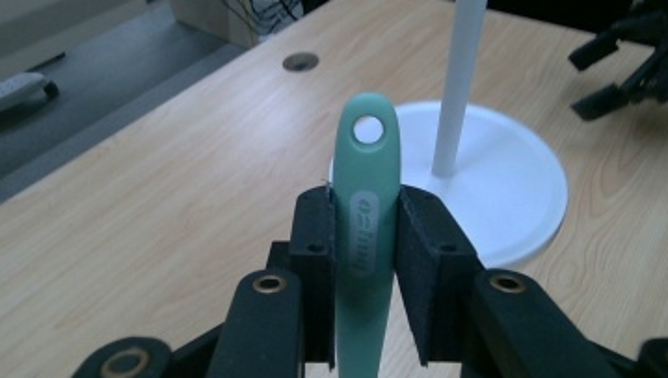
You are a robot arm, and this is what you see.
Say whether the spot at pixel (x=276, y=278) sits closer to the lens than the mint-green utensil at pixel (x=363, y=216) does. yes
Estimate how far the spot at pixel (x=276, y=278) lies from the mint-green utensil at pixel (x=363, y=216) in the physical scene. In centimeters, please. 3.9 centimeters
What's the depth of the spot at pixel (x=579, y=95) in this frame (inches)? 17.4 inches
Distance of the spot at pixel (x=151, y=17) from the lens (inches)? 81.2 inches
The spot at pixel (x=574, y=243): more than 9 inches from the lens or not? yes
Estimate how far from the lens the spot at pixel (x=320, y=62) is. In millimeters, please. 534 millimeters
